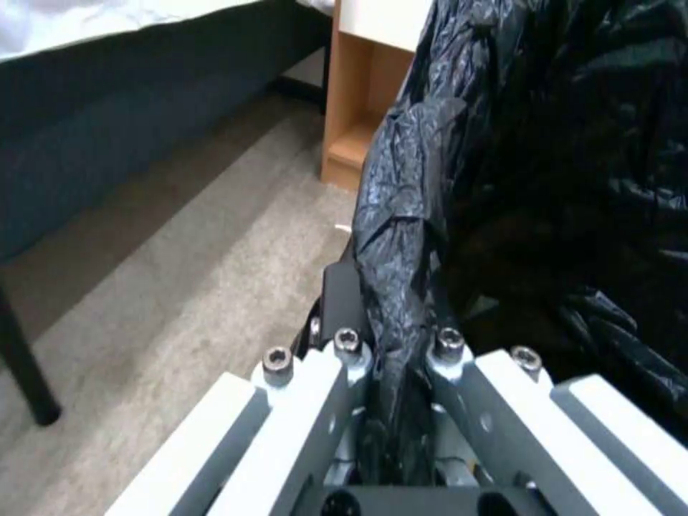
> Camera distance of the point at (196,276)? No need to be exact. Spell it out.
six hundred thirty-eight millimetres
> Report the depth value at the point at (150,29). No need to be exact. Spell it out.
four hundred twenty-one millimetres
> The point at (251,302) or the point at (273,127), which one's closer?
the point at (251,302)
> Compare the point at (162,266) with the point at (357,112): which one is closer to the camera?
the point at (162,266)
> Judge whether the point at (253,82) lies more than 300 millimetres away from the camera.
yes
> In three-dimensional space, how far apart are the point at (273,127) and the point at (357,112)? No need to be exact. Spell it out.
two hundred fifty-seven millimetres
